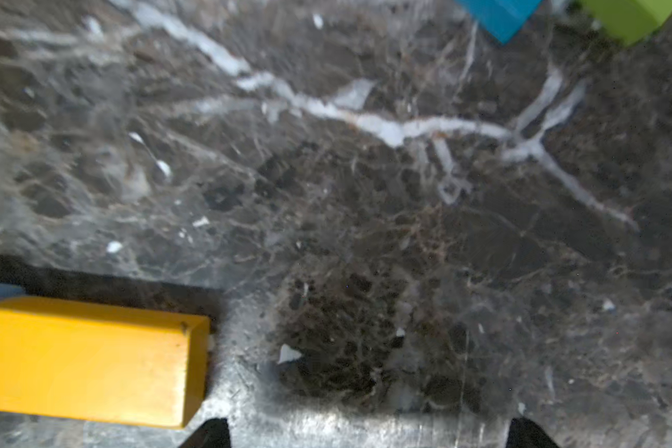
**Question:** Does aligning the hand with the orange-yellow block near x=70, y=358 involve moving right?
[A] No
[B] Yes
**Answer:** [A]

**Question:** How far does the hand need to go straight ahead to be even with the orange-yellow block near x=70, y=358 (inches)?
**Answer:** 0.5in

